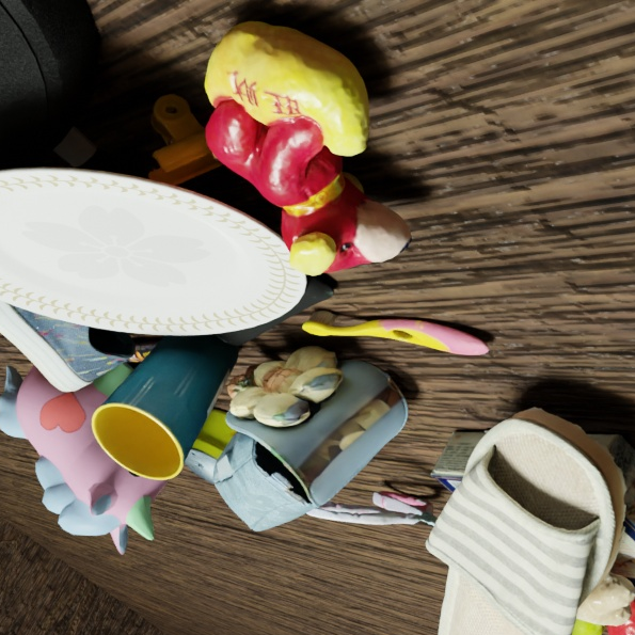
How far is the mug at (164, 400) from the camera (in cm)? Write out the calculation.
Edge pixels: (209, 336), (137, 476)
Actual span across the view: about 12.2 cm
Apparent span = sqrt((209 - 137)^2 + (476 - 336)^2) = 157 px
Focal length: about 980 px
Depth = focal length * actual span / apparent span = 980 * 12.2 / 157 = 76.2 cm
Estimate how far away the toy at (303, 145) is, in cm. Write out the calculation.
Edge pixels: (256, 22), (332, 272)
Actual span across the view: about 12.8 cm
Apparent span = sqrt((332 - 256)^2 + (272 - 22)^2) = 261 px
Depth = focal length * actual span / apparent span = 980 * 12.8 / 261 = 48.1 cm
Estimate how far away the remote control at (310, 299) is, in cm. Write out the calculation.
Edge pixels: (221, 340), (333, 280)
Actual span across the view: about 8.9 cm
Apparent span = sqrt((333 - 221)^2 + (340 - 280)^2) = 127 px
Depth = focal length * actual span / apparent span = 980 * 8.9 / 127 = 68.7 cm
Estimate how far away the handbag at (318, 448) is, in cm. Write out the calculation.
Edge pixels: (215, 488), (406, 400)
Actual span across the view: about 15.9 cm
Apparent span = sqrt((406 - 215)^2 + (488 - 400)^2) = 210 px
Depth = focal length * actual span / apparent span = 980 * 15.9 / 210 = 74.2 cm
